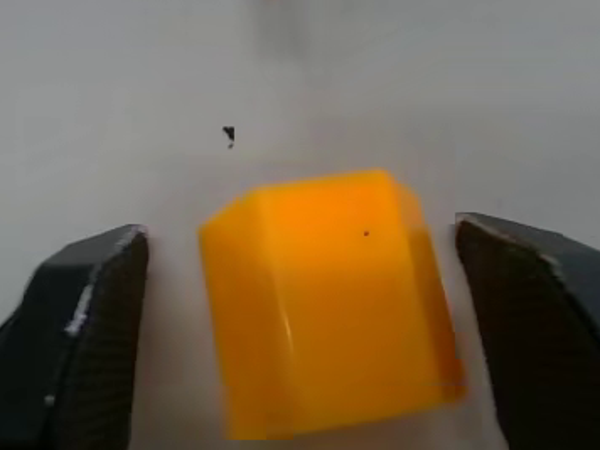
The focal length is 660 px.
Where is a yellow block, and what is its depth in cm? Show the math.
Location: (327, 297)
Edges: (304, 181), (349, 423)
Apparent size = sqrt((349 - 304)^2 + (423 - 181)^2) = 246 px
True size ≈ 3.2 cm
Depth = focal length * true size / apparent size = 660 * 3.2 / 246 = 8.6 cm
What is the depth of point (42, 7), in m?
0.114
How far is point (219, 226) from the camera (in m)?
0.093
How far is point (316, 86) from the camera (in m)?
0.108
